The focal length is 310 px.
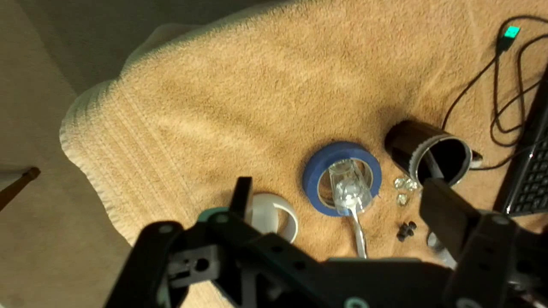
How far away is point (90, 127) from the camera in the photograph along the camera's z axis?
0.364 meters

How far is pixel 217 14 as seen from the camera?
3.416 ft

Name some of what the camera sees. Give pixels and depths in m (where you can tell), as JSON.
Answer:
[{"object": "clear glass", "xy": [342, 175]}, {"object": "black cable", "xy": [496, 85]}, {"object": "blue tape roll", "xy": [314, 171], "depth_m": 0.411}]

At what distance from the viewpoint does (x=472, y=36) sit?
39.9 cm

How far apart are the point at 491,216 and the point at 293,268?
0.084 metres

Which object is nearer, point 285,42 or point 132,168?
point 285,42

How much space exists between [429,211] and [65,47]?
1203mm

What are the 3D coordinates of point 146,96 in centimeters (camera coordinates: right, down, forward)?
(-14.7, -6.7, 35.7)

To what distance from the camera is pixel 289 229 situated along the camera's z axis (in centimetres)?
45.7

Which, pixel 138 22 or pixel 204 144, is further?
pixel 138 22

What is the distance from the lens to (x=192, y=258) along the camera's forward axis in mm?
111

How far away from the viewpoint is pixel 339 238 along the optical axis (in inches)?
19.52

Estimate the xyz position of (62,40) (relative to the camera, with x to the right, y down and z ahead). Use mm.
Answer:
(-682, -368, 1002)

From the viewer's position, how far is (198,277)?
0.115 meters

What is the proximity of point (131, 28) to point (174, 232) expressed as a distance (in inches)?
43.39

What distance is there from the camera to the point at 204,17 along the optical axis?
103.8 centimetres

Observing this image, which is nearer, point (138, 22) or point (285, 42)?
point (285, 42)

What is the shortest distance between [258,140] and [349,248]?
0.245 meters
